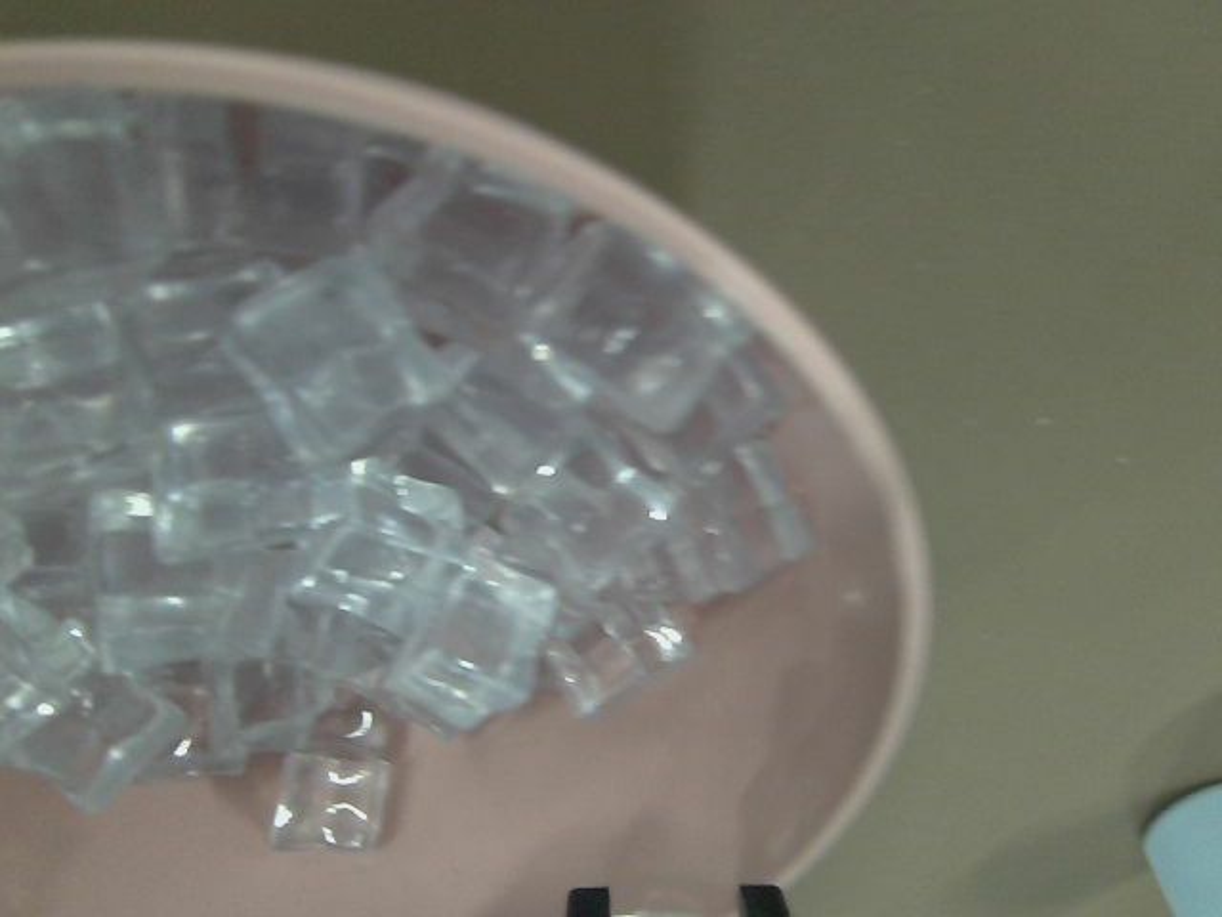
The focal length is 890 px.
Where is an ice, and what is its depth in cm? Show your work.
Location: (329, 348)
Edges: (288, 278), (388, 422)
Size in the image = √((388 − 288)² + (422 − 278)²) = 175 px
Actual size ≈ 2.8 cm
Distance = focal length × actual size / size in the image = 890 × 2.8 / 175 = 14.2 cm
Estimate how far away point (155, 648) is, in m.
0.171
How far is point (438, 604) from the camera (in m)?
0.175
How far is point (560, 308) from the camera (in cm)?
13.5
